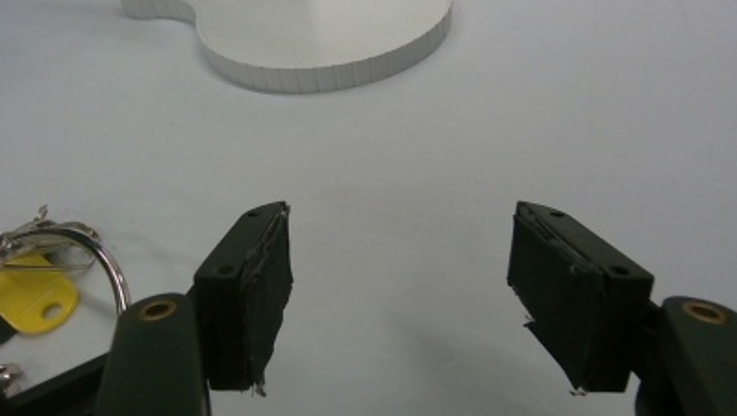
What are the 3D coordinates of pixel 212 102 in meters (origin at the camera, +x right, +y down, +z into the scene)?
(-0.089, -0.060, 0.227)

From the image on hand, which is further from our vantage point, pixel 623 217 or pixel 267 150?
pixel 267 150

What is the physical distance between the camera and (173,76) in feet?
0.808

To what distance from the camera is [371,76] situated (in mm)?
225

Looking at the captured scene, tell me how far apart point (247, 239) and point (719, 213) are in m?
0.182

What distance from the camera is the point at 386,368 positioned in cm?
13.2

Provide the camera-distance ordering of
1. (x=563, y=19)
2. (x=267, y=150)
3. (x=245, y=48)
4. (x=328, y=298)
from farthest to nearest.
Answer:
1. (x=563, y=19)
2. (x=245, y=48)
3. (x=267, y=150)
4. (x=328, y=298)

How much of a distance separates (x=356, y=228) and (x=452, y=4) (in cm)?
17.6

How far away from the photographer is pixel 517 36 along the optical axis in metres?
0.246

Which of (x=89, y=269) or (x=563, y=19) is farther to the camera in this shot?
(x=563, y=19)

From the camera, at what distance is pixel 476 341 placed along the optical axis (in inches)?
5.35

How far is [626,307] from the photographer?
67 millimetres

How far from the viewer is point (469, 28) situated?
25.6 centimetres

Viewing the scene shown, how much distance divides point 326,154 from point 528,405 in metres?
0.132

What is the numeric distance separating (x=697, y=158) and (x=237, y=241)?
0.200 m

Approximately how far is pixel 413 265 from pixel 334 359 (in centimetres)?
4.6

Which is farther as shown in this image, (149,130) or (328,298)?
(149,130)

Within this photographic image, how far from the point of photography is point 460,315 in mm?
141

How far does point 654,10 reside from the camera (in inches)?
10.02

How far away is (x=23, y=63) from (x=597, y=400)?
14.69 inches

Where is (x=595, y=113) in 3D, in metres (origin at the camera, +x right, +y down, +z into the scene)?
(0.113, -0.047, 0.200)

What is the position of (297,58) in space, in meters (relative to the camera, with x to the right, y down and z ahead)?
(-0.040, -0.084, 0.224)

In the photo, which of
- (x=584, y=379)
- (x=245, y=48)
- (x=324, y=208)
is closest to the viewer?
(x=584, y=379)
